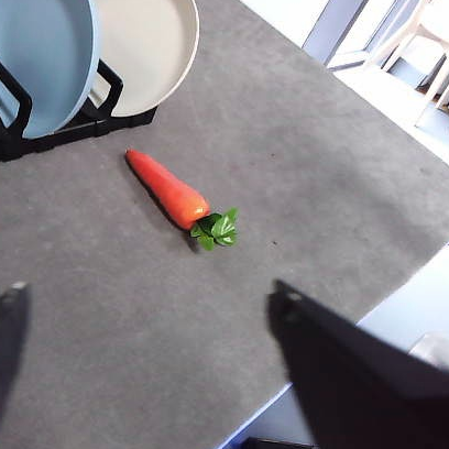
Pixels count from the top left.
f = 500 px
**Question:** How far to the left or right of where the gripper is pointing is the carrot near (x=183, y=203)?
(A) 4 cm to the right (B) 4 cm to the left
**Answer:** (A)

**Question:** How much approach distance remains between the fingertips and the carrot near (x=183, y=203)?
(A) 41 cm (B) 24 cm
**Answer:** (A)

